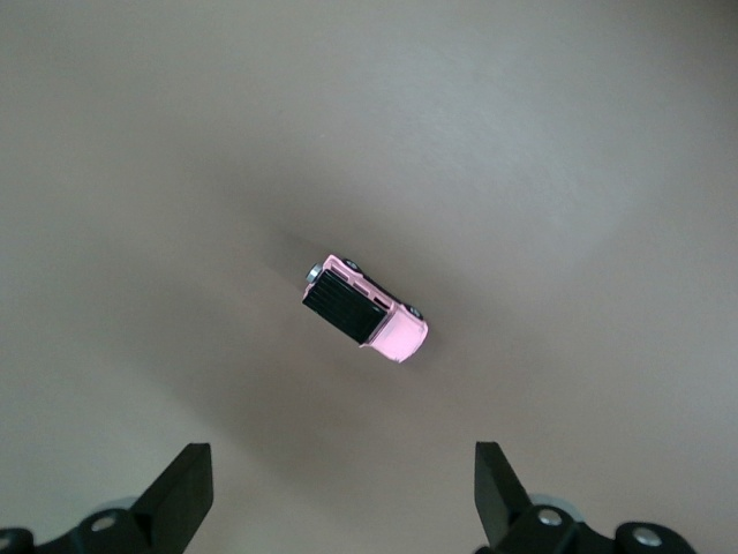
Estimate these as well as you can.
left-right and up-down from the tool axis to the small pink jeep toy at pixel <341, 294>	1 inch to the left, then 1 inch up
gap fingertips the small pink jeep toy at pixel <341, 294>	10 inches
